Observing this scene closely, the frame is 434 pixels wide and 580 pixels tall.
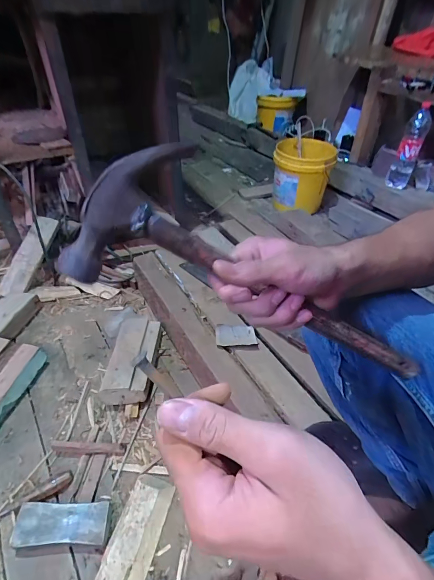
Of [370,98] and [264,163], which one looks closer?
[370,98]

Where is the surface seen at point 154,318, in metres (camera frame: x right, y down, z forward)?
(-0.193, 0.087, 0.992)

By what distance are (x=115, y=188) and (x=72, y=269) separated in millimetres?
63

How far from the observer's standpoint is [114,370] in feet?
2.579

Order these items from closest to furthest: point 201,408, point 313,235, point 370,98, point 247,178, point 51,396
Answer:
point 201,408, point 51,396, point 313,235, point 370,98, point 247,178

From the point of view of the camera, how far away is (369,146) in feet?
5.003

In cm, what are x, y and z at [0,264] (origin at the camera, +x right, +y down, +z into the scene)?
(-78.0, -9.2, 116.7)

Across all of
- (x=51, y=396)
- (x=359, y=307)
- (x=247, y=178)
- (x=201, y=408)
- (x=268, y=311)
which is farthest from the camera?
(x=247, y=178)

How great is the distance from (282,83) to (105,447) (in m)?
2.298

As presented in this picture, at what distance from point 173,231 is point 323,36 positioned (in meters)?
2.271

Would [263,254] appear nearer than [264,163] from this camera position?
Yes

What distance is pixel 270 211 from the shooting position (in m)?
1.477

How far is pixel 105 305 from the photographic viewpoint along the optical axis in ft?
3.434

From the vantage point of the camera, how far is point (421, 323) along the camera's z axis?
36.1 centimetres

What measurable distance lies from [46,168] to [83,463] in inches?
53.44

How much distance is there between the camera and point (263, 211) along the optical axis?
1492 mm

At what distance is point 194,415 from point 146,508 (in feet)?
1.961

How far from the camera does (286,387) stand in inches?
27.64

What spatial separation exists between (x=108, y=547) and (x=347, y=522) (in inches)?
24.38

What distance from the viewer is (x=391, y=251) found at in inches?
12.24

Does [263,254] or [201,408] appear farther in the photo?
[263,254]

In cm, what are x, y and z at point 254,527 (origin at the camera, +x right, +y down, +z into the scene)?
(1.6, 9.8, 13.3)

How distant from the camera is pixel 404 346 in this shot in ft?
1.146
